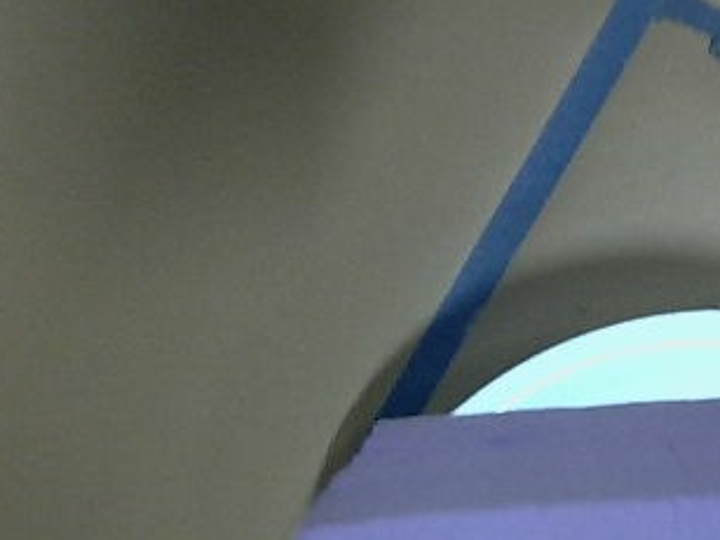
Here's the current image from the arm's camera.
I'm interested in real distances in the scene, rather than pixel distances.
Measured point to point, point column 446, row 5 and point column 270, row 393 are 0.104 m apart.
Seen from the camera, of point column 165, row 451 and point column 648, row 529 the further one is point column 165, row 451.
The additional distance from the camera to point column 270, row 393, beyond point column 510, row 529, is 0.177 m.
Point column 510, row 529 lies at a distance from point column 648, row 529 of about 0.014 m.
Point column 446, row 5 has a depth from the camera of 0.257 m.
